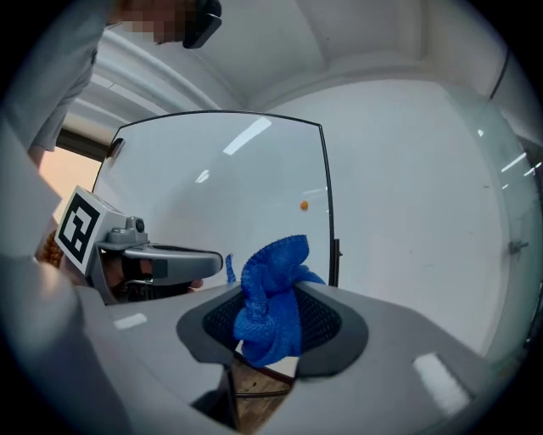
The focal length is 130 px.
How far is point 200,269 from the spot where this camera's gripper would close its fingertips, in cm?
7.1

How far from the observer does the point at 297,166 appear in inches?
19.50

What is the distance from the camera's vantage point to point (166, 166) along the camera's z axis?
41.1cm

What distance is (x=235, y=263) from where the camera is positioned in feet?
1.30

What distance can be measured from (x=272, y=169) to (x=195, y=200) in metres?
0.31

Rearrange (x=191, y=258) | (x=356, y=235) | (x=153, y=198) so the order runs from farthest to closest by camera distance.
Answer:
(x=356, y=235) > (x=153, y=198) > (x=191, y=258)

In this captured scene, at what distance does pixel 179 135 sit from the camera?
1.443 ft

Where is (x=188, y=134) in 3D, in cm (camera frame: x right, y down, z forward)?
(-36.5, -35.7, 44.8)

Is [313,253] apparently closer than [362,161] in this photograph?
Yes

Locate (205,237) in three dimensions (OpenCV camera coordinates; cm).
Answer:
(-22.1, 7.0, 39.6)

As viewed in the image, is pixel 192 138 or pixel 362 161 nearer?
pixel 192 138

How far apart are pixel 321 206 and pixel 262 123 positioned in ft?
1.49

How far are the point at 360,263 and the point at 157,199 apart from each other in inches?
38.58

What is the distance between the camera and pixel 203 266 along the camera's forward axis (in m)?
0.12

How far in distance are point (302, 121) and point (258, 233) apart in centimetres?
58.2

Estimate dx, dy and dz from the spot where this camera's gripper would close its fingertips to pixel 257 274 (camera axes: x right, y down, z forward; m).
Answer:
(-0.004, -0.010, -0.017)

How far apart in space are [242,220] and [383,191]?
0.77m

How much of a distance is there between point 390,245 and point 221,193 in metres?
0.84

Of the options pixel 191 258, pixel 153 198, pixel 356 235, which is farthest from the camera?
pixel 356 235

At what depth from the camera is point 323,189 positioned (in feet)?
1.61

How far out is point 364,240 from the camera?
1.971ft

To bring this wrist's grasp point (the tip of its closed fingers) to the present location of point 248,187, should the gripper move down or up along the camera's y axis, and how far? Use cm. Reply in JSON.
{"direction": "up", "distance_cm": 15.7}

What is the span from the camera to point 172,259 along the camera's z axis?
10.2 cm

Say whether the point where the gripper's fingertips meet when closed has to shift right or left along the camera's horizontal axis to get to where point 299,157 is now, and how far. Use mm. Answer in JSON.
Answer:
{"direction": "right", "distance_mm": 120}

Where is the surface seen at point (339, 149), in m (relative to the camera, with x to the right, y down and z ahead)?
(0.459, -0.450, 0.756)

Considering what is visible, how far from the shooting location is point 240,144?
0.48 meters

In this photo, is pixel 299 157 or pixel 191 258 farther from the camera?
pixel 299 157
